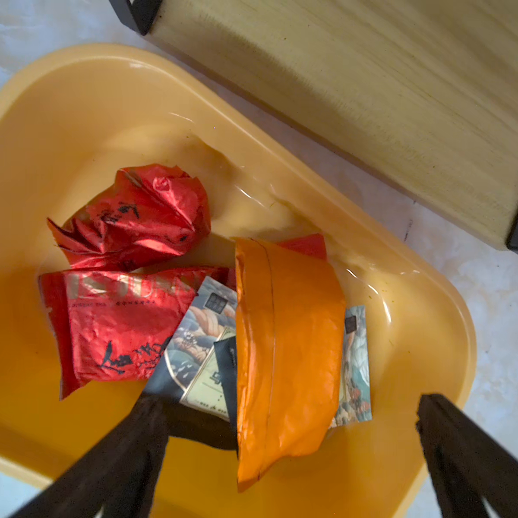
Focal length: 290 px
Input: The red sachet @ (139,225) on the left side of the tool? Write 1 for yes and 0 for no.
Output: 1
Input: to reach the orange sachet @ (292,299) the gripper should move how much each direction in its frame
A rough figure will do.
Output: 0 cm right / 0 cm up / 6 cm forward
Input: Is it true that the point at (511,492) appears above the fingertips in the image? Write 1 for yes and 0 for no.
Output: 0
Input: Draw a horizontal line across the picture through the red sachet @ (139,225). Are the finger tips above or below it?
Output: below
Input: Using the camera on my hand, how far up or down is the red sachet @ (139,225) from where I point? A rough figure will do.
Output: 4 cm up
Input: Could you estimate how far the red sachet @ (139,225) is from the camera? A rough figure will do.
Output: 14 cm
